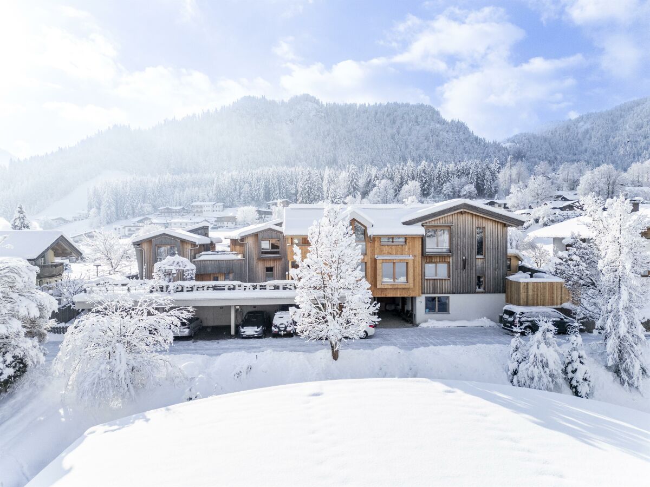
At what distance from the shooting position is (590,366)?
55.7 ft

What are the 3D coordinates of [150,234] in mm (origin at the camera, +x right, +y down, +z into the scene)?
(-13981, -759, 27109)

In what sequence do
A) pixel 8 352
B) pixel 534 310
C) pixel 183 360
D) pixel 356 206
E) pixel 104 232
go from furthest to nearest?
pixel 104 232 → pixel 356 206 → pixel 534 310 → pixel 183 360 → pixel 8 352

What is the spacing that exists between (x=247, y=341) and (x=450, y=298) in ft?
46.7

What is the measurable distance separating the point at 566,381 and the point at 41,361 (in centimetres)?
2379

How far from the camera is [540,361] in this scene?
15.4m

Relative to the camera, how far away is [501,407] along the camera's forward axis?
1123 cm

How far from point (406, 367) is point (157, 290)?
1577 centimetres

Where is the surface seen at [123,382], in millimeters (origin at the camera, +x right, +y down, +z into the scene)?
(-8090, 5586, 13617)

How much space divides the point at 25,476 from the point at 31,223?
197 feet

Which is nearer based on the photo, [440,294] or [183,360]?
[183,360]

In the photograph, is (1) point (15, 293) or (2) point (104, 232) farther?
(2) point (104, 232)

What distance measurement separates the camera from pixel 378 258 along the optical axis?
23203 mm

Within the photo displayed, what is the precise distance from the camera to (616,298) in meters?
16.5

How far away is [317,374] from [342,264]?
5691mm

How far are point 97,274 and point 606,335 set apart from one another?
2003 inches

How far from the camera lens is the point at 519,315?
21312 millimetres

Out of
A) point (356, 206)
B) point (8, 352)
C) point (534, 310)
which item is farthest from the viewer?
point (356, 206)

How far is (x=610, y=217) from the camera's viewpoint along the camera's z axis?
1706 centimetres

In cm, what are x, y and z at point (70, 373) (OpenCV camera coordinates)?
(-1055, 539, 1402)

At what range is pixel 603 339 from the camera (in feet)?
60.0

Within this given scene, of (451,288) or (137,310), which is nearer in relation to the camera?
(137,310)

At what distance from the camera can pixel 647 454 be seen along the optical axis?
877 centimetres
